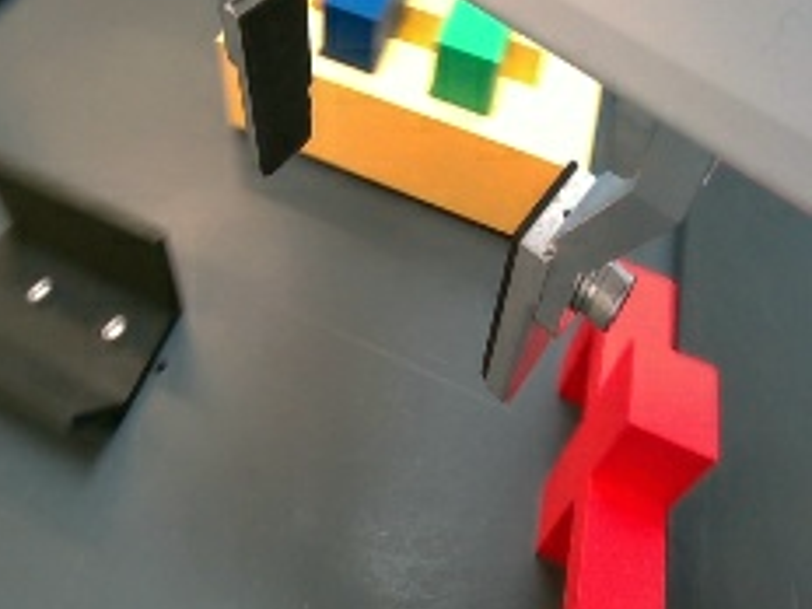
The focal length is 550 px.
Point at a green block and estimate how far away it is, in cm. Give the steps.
Position in the image: (470, 40)
Endpoints: (440, 48), (497, 64)
Apparent size = √((497 - 440)² + (64 - 48)²) = 59 px
Real size ≈ 3.3 cm
Distance = focal length × real size / apparent size = 550 × 3.3 / 59 = 30.8 cm
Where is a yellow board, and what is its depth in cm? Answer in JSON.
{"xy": [386, 127], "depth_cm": 33.8}
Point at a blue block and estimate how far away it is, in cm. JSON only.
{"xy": [358, 8], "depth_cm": 31.6}
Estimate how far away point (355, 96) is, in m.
0.333
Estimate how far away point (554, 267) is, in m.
0.109
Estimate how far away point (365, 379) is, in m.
0.306
